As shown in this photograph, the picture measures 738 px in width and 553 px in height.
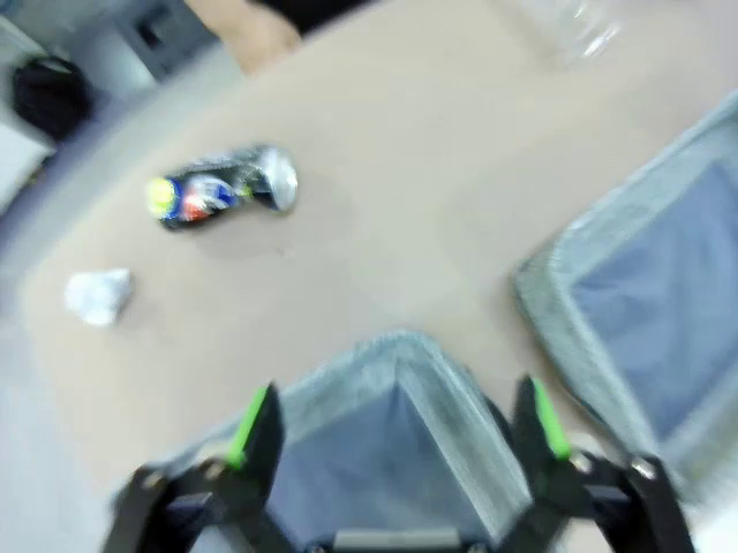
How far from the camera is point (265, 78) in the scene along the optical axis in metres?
0.355

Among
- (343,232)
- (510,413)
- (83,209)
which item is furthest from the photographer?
(83,209)

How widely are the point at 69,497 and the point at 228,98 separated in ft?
1.543

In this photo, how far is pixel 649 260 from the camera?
0.277m

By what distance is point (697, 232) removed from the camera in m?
0.272

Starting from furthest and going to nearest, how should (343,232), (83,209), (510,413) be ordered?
(83,209), (343,232), (510,413)

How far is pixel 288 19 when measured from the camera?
1.430 ft

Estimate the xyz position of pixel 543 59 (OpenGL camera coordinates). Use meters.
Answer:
(0.153, 0.200, -0.315)

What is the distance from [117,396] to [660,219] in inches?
20.06

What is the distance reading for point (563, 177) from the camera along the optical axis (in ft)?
0.990

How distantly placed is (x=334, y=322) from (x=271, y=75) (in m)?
0.239

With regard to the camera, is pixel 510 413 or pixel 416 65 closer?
pixel 510 413

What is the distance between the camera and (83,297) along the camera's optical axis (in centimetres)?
31.8

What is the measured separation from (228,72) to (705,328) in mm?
1714

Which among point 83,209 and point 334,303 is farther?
point 83,209

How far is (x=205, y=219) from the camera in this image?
31.6 centimetres

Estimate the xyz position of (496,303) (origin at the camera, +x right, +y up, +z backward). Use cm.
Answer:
(9.1, -1.6, -30.0)

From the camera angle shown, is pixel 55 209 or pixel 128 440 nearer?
pixel 128 440

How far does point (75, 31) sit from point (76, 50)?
0.180 m

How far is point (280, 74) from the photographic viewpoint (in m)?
0.353

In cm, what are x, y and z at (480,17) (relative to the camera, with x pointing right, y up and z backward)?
(10.1, 24.9, -32.9)

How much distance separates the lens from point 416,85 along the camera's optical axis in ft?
1.082

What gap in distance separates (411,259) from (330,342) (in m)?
0.088
